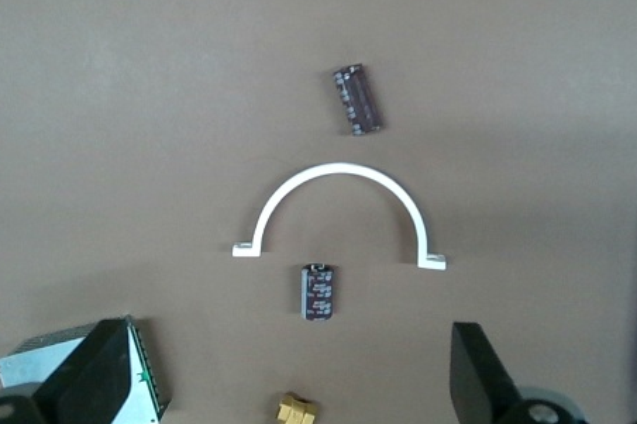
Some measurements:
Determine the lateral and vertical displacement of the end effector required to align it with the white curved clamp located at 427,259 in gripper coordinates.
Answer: right: 10.6 centimeters, then down: 7.5 centimeters
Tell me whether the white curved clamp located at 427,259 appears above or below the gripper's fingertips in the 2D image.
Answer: above
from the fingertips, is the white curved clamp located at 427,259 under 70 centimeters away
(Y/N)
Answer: Y
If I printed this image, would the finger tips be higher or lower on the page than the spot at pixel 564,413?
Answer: higher
